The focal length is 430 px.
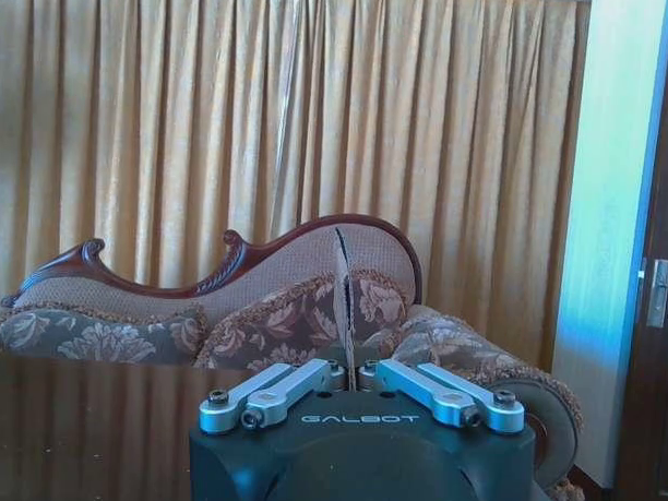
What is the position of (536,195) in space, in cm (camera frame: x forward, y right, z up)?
(244.6, 115.1, 31.1)

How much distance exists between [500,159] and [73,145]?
2315 millimetres

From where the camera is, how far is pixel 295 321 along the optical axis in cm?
152.0

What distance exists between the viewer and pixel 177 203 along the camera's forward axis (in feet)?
7.373

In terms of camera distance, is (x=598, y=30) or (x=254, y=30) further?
(x=254, y=30)

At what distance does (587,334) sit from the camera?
182.4 centimetres

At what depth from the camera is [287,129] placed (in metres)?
2.282

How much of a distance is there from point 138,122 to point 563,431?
230.3 centimetres

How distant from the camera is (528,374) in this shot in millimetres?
979

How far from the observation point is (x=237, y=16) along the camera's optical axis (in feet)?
7.353

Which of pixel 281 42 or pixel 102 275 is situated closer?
pixel 102 275

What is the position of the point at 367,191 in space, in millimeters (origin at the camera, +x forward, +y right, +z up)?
(2380, 184, 327)

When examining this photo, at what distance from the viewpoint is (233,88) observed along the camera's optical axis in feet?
7.428

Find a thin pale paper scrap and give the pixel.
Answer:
(345, 291)

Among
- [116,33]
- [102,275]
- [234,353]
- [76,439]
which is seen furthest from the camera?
[116,33]

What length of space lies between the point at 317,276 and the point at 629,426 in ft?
4.124

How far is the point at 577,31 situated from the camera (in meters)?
2.434

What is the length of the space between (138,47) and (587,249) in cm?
241.7
